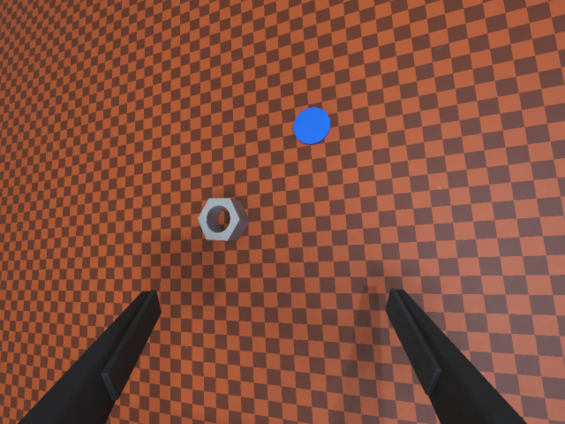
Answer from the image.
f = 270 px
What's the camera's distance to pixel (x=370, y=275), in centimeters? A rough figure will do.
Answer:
15cm
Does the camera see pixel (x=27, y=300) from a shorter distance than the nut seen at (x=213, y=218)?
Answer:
no
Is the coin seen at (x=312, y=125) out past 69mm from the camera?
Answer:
yes
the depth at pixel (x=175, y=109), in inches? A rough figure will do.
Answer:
8in
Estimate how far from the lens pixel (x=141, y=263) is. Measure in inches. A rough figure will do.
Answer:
8in
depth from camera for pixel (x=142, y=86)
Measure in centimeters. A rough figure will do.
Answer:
21cm
